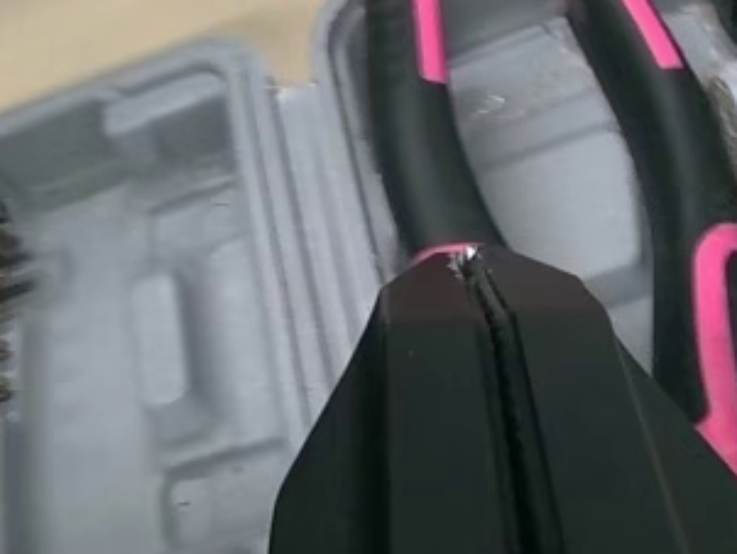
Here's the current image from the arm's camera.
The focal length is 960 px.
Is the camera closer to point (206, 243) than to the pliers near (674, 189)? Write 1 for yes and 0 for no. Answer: 0
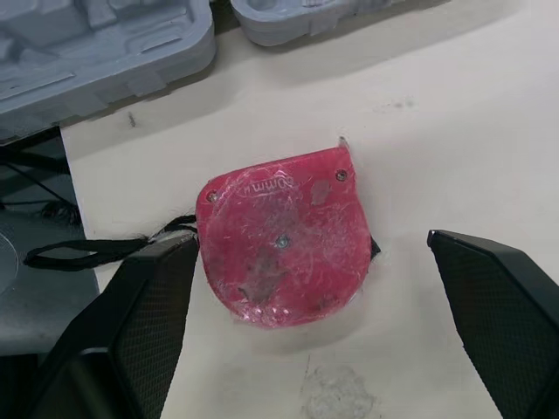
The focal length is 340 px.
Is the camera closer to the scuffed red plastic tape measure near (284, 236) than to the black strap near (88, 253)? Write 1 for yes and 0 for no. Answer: 1
